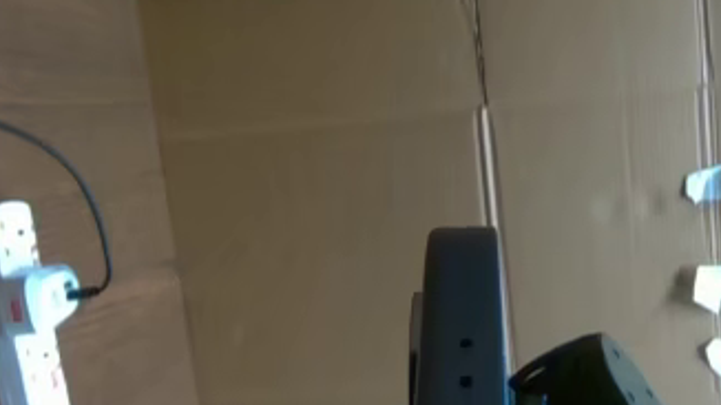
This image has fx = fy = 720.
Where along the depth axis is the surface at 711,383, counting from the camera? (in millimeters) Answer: Roughly 958 millimeters from the viewpoint.
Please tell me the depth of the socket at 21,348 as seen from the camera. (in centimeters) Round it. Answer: 64 centimeters or so.
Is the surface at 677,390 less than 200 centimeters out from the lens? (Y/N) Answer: Y
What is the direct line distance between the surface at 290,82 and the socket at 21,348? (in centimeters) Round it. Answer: The distance is about 47 centimeters.
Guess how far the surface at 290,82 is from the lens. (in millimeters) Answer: That's 973 millimeters.
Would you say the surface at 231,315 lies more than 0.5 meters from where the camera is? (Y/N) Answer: Y
